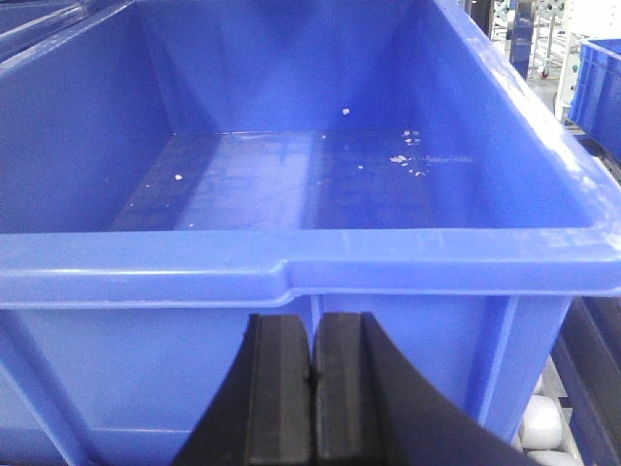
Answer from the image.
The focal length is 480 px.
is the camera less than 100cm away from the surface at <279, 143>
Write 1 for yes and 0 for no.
1
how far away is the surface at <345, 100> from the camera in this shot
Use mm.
That's 604mm.
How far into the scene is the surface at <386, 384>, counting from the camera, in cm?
Maybe 8.2cm.
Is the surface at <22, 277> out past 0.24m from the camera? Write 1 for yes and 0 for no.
0
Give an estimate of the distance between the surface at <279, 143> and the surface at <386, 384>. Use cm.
Roughly 53.8cm.
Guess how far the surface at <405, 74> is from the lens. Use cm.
It's roughly 58.0cm from the lens.
